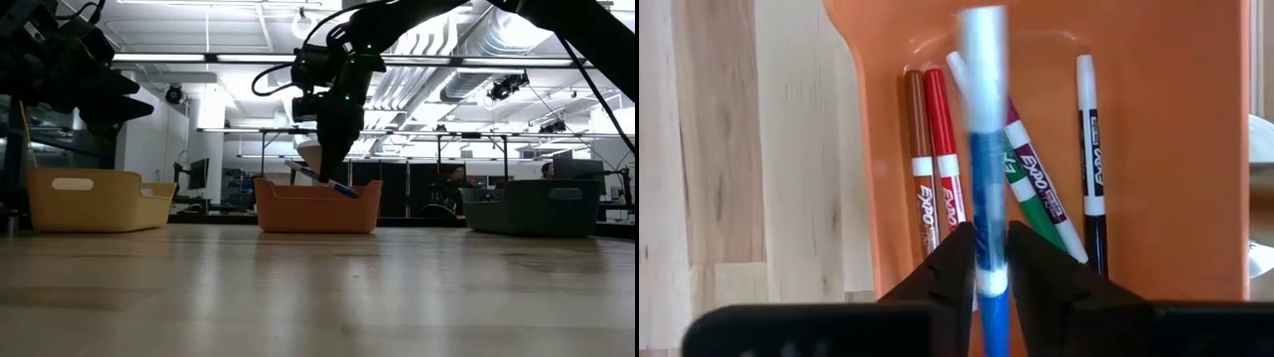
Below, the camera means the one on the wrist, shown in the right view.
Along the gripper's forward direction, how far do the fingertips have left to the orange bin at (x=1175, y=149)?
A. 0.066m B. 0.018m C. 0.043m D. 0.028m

C. 0.043m

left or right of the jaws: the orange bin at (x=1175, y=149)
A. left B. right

B. right

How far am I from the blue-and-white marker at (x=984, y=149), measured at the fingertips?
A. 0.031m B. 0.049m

A. 0.031m

